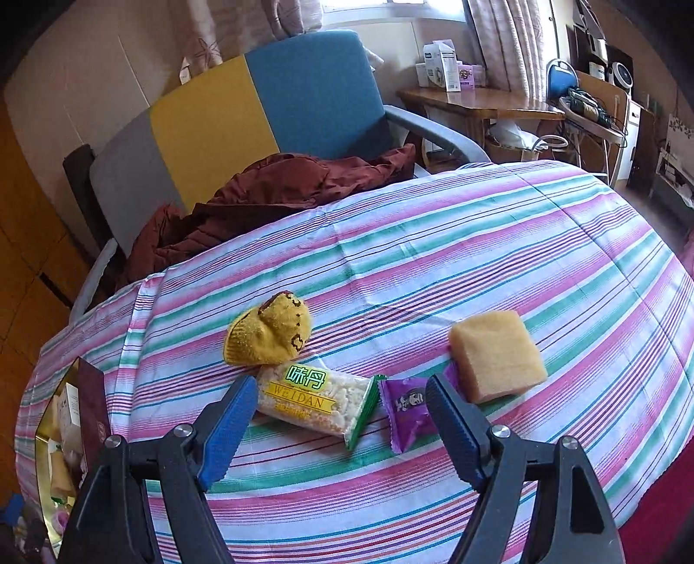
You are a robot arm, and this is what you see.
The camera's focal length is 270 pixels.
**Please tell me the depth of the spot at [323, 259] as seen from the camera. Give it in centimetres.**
The camera is separated from the spot at [323, 259] by 31.2 centimetres.

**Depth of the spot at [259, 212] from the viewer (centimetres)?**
Relative to the camera, the spot at [259, 212] sits at a depth of 43.4 centimetres.

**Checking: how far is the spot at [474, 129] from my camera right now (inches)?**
Along the camera's viewing axis, the spot at [474, 129] is 24.1 inches out.

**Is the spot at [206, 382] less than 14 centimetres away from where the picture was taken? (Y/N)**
N.

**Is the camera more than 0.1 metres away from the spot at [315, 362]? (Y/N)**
Y.

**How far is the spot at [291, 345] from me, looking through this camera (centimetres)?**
The z-distance from the camera to the spot at [291, 345] is 21.3 centimetres.

